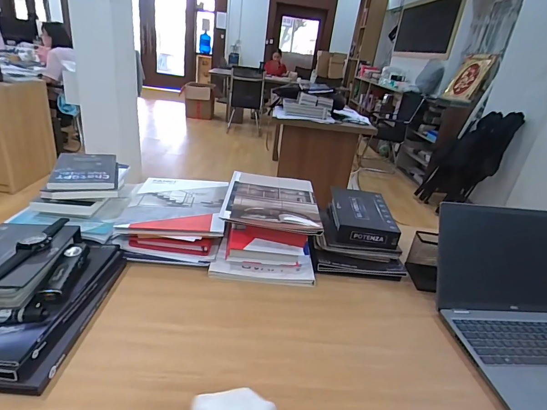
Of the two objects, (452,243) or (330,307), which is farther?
(452,243)

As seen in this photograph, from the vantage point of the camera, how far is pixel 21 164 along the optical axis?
228.1 cm

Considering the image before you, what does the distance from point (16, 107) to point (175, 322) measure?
7.661 ft

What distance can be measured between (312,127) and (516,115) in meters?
1.339

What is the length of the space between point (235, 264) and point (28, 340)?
37.5 cm

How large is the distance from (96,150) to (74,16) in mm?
746

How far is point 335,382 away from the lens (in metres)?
0.511

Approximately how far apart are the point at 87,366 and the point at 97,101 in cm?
195.4

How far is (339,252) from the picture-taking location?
775 millimetres

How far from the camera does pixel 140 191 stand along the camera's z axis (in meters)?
0.871

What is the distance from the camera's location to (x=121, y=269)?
2.241 ft

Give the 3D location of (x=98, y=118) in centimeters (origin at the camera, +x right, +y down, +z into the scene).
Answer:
(-107.2, -52.9, 206.4)

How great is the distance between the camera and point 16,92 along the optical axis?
2.146 m

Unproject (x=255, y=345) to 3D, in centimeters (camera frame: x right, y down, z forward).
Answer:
(-3.1, 24.1, 57.8)

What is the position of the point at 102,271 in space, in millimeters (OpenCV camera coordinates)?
(-322, 125, 633)

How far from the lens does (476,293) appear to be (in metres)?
1.255

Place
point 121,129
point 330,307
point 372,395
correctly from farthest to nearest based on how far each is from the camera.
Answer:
point 121,129, point 330,307, point 372,395

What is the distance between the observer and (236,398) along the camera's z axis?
452 millimetres

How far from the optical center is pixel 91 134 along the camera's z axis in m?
2.086

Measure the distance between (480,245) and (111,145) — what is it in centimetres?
203.1

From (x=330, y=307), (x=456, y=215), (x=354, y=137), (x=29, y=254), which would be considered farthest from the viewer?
(x=354, y=137)

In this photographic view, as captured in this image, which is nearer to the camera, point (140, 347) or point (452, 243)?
point (140, 347)
